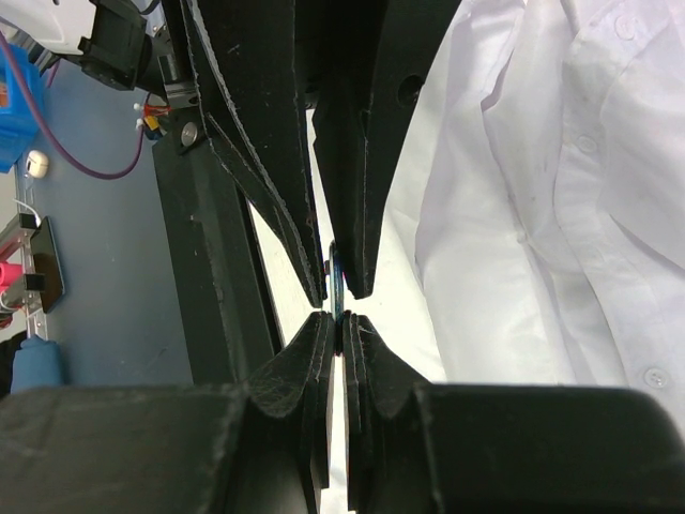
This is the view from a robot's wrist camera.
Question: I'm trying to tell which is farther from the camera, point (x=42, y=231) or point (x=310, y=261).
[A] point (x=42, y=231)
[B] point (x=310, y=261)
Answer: [A] point (x=42, y=231)

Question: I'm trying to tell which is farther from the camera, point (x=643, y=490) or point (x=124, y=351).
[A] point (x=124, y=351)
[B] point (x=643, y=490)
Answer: [A] point (x=124, y=351)

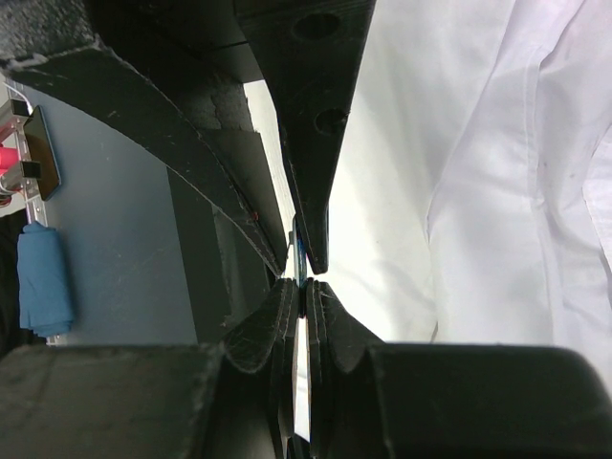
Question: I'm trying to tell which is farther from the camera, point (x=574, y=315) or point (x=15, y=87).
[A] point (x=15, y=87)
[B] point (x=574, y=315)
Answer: [A] point (x=15, y=87)

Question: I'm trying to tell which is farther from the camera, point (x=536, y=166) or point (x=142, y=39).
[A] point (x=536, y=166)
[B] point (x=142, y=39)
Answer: [A] point (x=536, y=166)

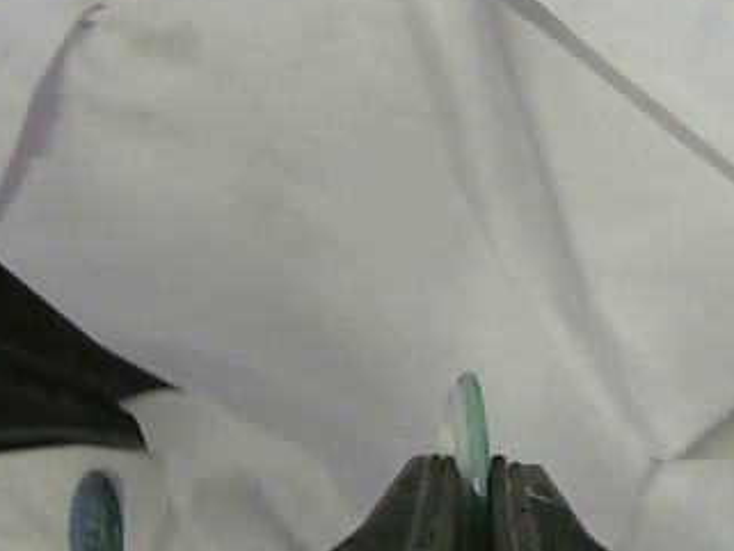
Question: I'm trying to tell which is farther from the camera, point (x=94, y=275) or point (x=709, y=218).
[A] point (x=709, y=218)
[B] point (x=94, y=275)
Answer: [B] point (x=94, y=275)

